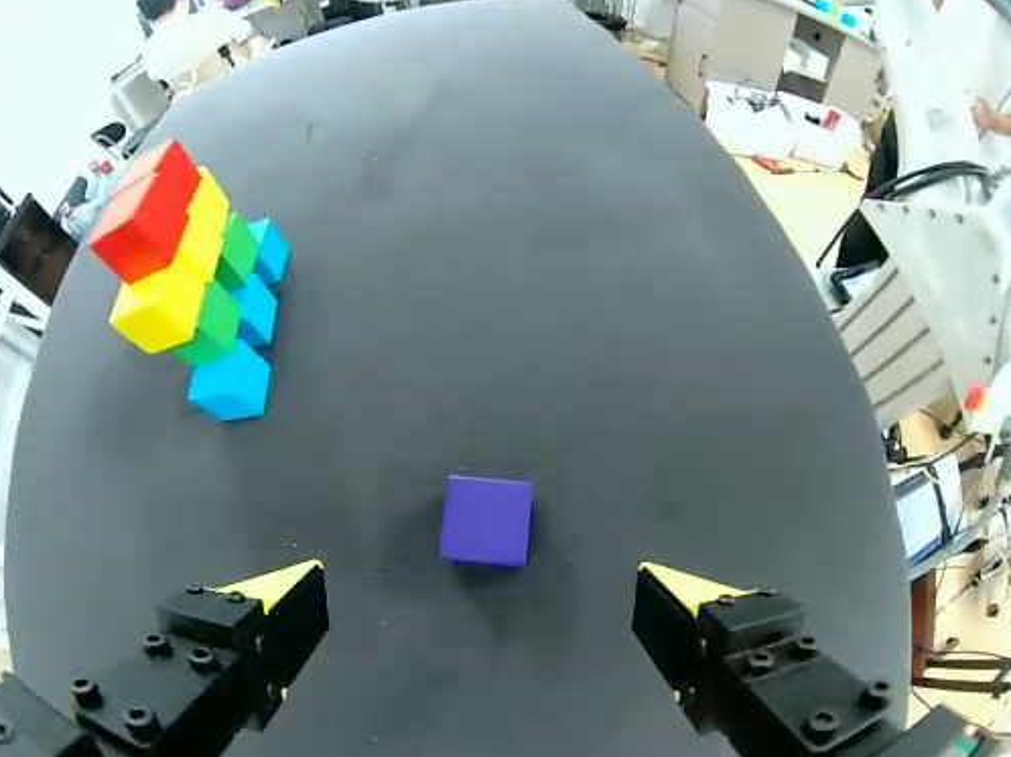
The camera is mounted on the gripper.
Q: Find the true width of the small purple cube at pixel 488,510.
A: approximately 3.0 cm
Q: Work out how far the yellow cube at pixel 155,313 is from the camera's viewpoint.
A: approximately 13.1 cm
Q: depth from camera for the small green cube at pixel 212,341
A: approximately 16.7 cm
